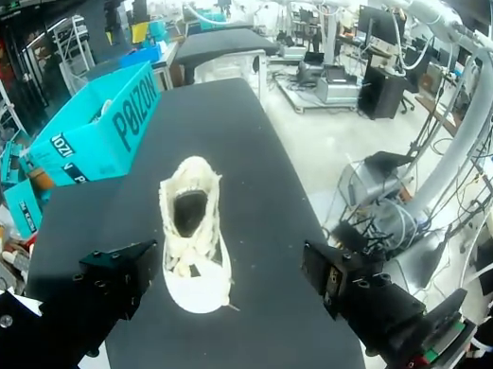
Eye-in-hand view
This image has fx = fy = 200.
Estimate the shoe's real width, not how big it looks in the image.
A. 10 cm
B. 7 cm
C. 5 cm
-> B
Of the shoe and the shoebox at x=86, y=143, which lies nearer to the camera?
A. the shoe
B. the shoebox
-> A
